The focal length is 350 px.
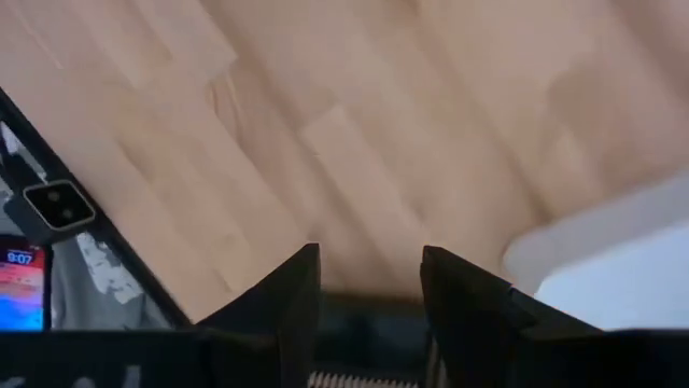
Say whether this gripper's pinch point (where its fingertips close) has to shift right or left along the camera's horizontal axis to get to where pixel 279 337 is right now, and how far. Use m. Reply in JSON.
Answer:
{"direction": "left", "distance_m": 0.021}

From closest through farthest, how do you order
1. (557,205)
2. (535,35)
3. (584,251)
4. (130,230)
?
(584,251) → (535,35) → (557,205) → (130,230)

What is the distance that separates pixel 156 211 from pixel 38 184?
0.316 ft

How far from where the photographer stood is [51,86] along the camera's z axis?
12.11 inches

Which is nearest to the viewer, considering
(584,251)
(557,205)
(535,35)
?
(584,251)

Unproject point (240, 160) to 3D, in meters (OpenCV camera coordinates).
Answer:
(-0.090, -0.031, 0.306)

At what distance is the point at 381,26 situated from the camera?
0.899 ft

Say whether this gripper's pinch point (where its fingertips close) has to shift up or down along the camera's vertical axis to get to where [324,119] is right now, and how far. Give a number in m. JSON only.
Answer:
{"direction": "up", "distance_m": 0.083}

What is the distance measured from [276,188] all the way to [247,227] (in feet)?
0.154

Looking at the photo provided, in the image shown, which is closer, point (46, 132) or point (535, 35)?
point (535, 35)

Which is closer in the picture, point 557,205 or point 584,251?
point 584,251

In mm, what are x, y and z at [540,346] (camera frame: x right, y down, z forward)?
(31, 24, 55)

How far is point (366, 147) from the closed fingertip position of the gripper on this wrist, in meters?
0.195

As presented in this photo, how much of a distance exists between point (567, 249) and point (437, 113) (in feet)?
0.458

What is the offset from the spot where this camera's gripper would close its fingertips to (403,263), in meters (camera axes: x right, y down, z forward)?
(0.043, 0.042, 0.205)

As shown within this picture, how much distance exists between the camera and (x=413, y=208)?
302 mm

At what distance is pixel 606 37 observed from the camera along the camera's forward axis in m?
0.262

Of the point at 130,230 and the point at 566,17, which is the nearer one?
the point at 566,17

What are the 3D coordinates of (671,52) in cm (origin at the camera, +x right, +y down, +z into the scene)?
(24.5, -10.8, 26.1)

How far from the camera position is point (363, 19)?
274mm

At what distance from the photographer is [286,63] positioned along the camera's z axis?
0.939ft

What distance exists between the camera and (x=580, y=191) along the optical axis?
11.33 inches

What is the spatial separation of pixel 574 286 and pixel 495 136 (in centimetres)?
12.4

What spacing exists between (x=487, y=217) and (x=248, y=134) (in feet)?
0.711

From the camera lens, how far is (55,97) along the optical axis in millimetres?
309

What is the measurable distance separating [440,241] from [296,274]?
245 millimetres

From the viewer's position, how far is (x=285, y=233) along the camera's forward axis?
1.040ft
